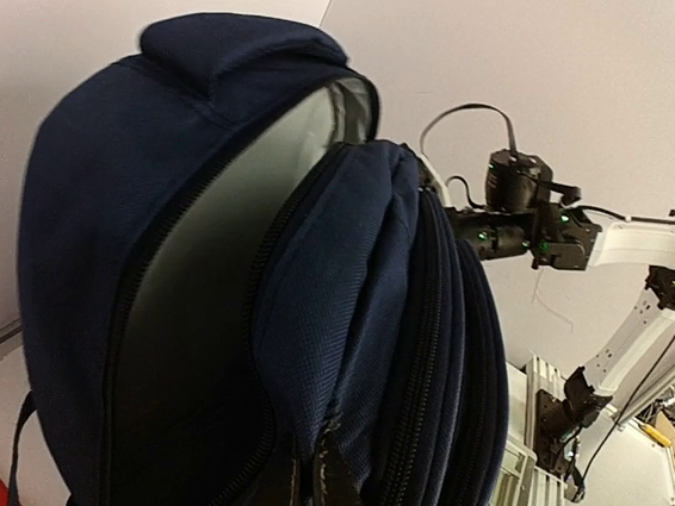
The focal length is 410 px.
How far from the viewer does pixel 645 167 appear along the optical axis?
594 mm

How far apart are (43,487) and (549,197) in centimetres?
63.0

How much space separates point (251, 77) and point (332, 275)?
7.2 cm

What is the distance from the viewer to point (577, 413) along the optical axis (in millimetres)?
600

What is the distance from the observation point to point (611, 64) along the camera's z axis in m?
0.554

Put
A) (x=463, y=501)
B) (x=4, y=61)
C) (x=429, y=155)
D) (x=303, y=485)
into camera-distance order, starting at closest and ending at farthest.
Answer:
1. (x=303, y=485)
2. (x=463, y=501)
3. (x=4, y=61)
4. (x=429, y=155)

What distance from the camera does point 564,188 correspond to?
43.2 cm

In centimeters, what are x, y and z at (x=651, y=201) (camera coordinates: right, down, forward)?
(59.7, -9.0, 60.9)

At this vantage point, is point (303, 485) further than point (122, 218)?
No

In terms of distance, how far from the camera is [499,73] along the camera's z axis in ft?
2.102

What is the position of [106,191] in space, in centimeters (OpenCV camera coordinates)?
(-6.6, -1.8, 10.3)

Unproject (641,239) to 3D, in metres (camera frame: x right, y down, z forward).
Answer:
(0.400, -0.013, 0.433)

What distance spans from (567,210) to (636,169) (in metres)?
0.348

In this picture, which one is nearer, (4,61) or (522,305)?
(4,61)

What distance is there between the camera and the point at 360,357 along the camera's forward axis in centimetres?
10.3

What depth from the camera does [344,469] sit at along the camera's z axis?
0.246 feet

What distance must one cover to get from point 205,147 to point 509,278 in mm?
776

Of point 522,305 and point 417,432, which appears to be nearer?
point 417,432

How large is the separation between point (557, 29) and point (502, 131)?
220 mm

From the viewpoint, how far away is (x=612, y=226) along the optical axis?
42.3 centimetres

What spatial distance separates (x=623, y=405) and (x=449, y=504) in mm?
1034

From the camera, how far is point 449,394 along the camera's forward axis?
0.106 metres

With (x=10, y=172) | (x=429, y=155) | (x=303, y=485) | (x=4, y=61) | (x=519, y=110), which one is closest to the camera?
(x=303, y=485)
